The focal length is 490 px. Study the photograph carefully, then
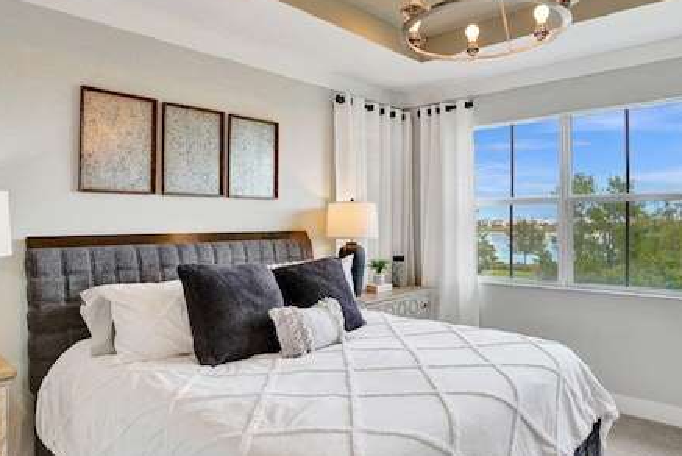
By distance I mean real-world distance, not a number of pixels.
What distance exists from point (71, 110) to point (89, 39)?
0.41 meters

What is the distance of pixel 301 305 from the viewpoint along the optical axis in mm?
2612

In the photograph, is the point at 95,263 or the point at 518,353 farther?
the point at 95,263

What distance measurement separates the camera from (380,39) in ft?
11.2

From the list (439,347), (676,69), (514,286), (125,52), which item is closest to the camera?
(439,347)

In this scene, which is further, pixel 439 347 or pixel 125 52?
pixel 125 52

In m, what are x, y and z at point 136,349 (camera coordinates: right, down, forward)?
(-0.90, 0.53, 2.16)

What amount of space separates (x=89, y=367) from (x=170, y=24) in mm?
2043

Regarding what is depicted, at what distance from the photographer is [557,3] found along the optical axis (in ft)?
5.82

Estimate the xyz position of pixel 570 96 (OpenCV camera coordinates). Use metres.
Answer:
(1.81, -1.05, 3.80)

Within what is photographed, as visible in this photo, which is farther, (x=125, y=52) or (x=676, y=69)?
(x=676, y=69)

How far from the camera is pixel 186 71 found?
3.07 m

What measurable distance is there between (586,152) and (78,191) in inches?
142

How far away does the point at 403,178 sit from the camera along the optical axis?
15.5ft

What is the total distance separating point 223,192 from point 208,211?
17cm

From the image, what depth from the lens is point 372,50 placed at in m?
3.50

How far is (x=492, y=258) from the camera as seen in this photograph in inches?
173

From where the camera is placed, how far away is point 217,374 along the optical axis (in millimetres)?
1954

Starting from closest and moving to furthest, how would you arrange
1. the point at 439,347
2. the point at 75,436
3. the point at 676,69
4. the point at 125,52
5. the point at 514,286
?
the point at 75,436 < the point at 439,347 < the point at 125,52 < the point at 676,69 < the point at 514,286

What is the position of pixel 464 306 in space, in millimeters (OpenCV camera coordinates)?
(1076, 682, 4266)

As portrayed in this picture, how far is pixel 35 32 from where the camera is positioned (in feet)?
8.05

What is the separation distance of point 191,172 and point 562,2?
2.27 metres

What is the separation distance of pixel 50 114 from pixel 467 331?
8.05ft
